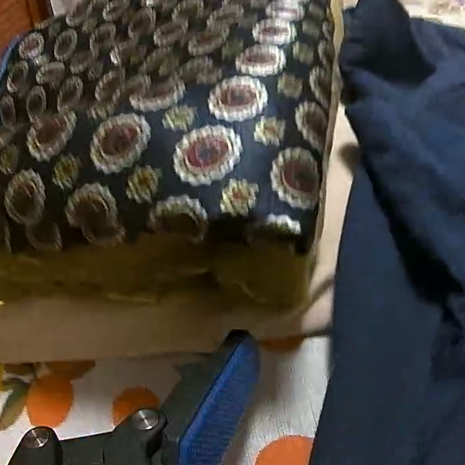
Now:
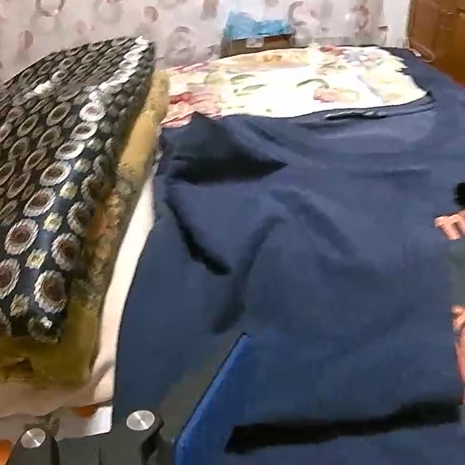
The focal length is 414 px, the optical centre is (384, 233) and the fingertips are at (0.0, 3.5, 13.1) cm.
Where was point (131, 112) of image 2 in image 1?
out of view
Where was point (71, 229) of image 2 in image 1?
[316, 99]
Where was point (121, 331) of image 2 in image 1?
[341, 242]
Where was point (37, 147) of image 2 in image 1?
[223, 7]
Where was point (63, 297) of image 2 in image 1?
[315, 187]
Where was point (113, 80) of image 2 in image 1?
out of view
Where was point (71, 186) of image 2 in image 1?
[305, 48]
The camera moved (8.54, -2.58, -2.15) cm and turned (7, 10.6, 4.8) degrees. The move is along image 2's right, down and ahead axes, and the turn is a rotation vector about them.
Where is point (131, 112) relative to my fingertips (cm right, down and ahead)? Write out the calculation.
In image 1: out of view, so can't triangulate
Depth by eye ≈ 22.3 cm
Right of the camera ≈ -16.4 cm
Down from the camera ≈ -7.9 cm
Offset = (right, down, depth) - fingertips = (-16.4, -7.9, 22.3) - (0.0, 3.5, 13.1) = (-16.4, -11.4, 9.2) cm
Between the fingers? no
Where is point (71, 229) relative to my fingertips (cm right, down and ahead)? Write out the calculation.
In image 1: (316, 99)
Lens distortion: too large to triangulate
Depth by eye ≈ 13.5 cm
Right of the camera ≈ -12.9 cm
Down from the camera ≈ -0.2 cm
Offset = (right, down, depth) - fingertips = (-12.9, -0.2, 13.5) - (0.0, 3.5, 13.1) = (-12.9, -3.7, 0.4) cm
Between the fingers? no
